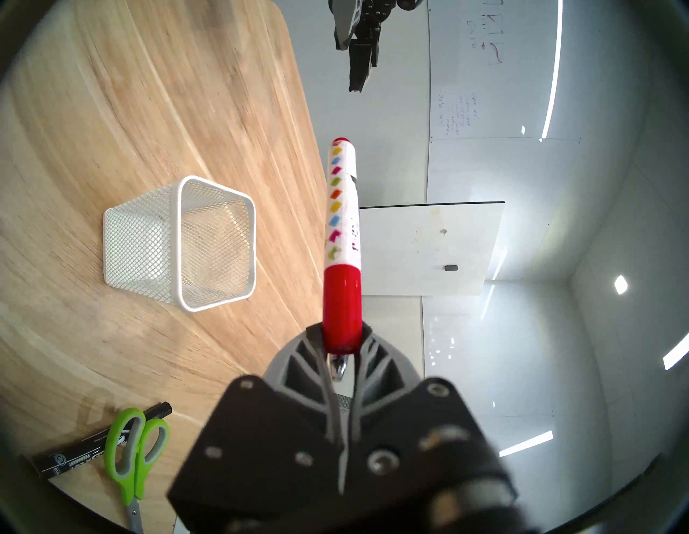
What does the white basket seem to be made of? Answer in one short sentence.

It seems to be made of white-coated metal mesh.

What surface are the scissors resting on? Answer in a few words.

A light wooden tabletop

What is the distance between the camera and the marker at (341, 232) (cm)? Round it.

The distance from the camera to the marker at (341, 232) is 12 centimetres.

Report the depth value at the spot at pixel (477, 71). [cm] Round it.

The scene depth at the spot at pixel (477, 71) is 154 centimetres.

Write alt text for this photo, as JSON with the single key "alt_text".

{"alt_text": "A gripper holds an upright pen-like item with colorful markings, with a container and other supplies nearby."}

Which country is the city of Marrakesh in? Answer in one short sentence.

Marrakesh is in Morocco.

